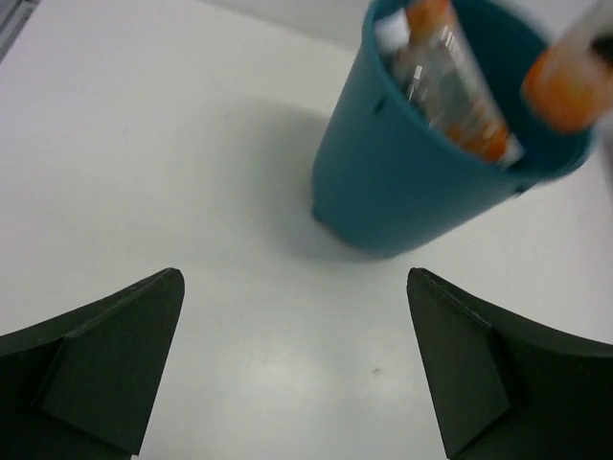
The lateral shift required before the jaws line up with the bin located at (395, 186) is 0.088 meters right.
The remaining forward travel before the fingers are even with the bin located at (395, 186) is 0.179 meters.
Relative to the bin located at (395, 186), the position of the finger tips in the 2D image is lower.
